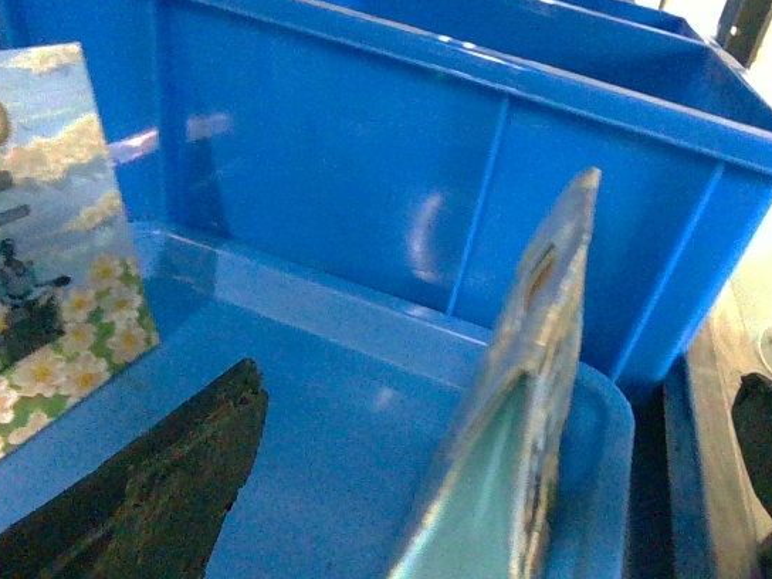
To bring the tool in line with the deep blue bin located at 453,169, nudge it left.
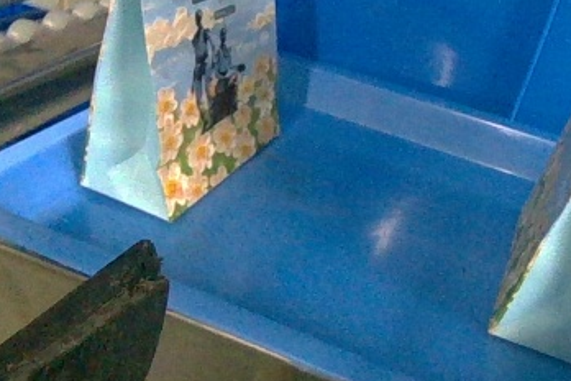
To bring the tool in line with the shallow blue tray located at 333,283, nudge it left.
